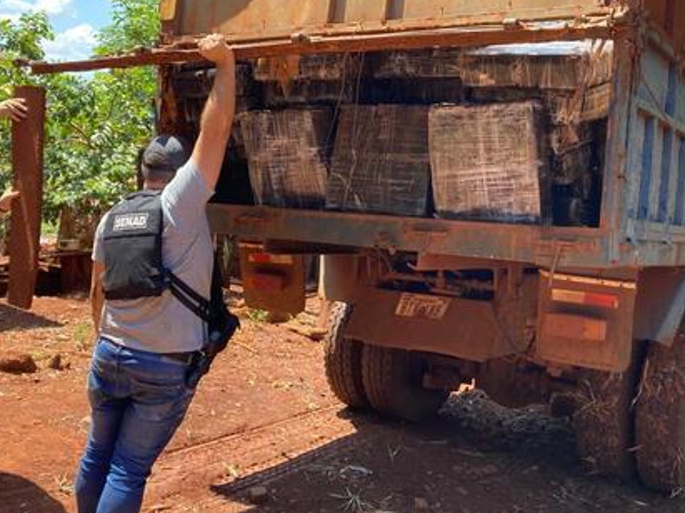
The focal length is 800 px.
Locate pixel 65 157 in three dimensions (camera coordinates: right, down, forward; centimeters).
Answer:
(-309, -112, 916)

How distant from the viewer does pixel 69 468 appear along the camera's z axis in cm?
416

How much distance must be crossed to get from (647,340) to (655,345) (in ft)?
0.19

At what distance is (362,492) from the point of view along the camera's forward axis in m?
4.05

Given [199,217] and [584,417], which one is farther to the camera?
[584,417]

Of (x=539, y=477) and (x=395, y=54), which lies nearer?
(x=395, y=54)

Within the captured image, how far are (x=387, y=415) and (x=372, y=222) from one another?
78.8 inches

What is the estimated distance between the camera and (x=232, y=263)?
938cm

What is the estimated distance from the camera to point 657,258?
348 cm

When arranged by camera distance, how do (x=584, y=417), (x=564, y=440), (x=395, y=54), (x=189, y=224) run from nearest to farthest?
(x=189, y=224) < (x=395, y=54) < (x=584, y=417) < (x=564, y=440)

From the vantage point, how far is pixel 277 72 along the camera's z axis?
12.3 ft

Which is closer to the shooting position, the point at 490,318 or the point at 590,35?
the point at 590,35

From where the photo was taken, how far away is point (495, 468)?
451cm

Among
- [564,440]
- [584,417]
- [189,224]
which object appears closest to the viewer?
[189,224]

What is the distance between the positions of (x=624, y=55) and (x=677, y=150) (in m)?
0.99

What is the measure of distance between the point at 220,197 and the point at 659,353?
2.48m

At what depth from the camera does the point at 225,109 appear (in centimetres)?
277

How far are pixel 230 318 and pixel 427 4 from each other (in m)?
1.63

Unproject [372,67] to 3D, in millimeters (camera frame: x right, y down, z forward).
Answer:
(138, -872, 3643)

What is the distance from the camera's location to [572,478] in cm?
443

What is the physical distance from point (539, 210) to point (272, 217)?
137 cm

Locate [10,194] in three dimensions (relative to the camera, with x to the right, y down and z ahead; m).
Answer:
(-1.55, -0.30, 3.86)

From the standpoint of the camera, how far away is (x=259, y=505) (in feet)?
12.6
